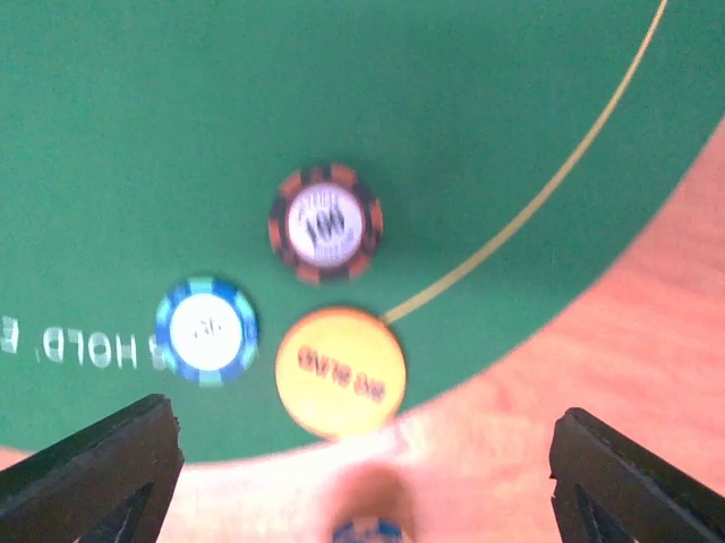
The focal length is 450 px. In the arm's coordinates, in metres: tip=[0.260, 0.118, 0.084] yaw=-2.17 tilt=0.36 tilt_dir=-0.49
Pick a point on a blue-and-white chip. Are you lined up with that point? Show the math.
Blue-and-white chip: at (207, 330)
Going straight down, the gripper lands at: (377, 345)
Offset right in the picture ≈ -0.064 m
Offset up in the picture ≈ 0.003 m
Picture right, in the arm's axes = (cos(yaw), sin(yaw)) = (cos(-2.17), sin(-2.17)) = (-0.564, -0.826)
Picture up, in the arm's axes = (-sin(yaw), cos(yaw)) = (0.826, -0.564)
Move = offset right × picture right + offset up × picture up = -0.064 × (-0.564, -0.826) + 0.003 × (0.826, -0.564) = (0.039, 0.051) m
Goal = tip + move = (0.260, 0.118) + (0.039, 0.051) = (0.299, 0.169) m
Distance to move = √(0.039² + 0.051²) = 0.064 m
Lined up (within 0.02 m)? 0.064 ≥ 0.02, so no
